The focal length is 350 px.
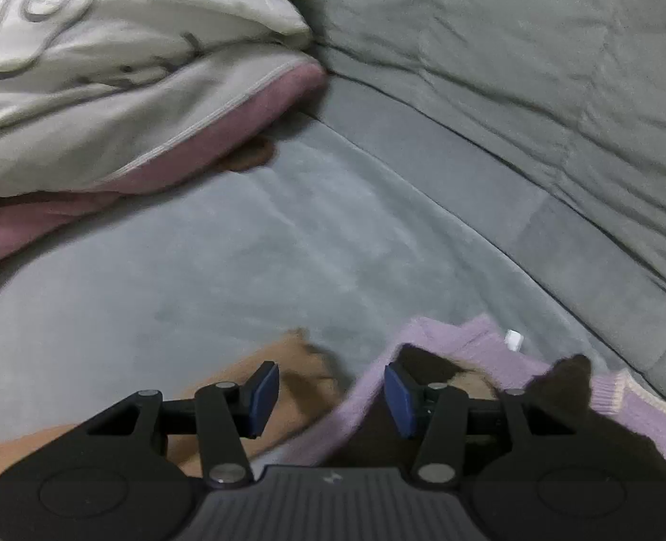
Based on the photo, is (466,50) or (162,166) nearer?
(466,50)

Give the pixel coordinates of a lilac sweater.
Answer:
(476, 342)

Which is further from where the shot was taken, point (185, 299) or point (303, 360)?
point (185, 299)

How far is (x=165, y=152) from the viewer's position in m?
0.277

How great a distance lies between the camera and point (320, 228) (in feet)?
0.886

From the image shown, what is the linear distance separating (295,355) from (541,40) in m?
0.254

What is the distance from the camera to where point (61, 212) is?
0.257 meters

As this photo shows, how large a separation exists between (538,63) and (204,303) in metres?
0.284

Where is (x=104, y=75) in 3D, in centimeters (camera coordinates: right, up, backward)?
(-19.7, 17.1, -22.4)

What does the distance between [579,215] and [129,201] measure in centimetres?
38.2

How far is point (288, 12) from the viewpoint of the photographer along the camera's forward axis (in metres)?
0.288

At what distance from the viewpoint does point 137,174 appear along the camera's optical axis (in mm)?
275

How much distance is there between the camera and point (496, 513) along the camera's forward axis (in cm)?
4.2

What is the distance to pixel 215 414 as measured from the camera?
74mm

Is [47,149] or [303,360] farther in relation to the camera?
[47,149]

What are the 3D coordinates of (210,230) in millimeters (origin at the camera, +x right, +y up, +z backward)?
(-98, 32, -271)

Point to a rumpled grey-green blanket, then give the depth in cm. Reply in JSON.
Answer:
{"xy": [523, 70], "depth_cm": 19.0}

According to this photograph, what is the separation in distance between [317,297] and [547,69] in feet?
0.737

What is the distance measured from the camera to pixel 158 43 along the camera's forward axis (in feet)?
0.780
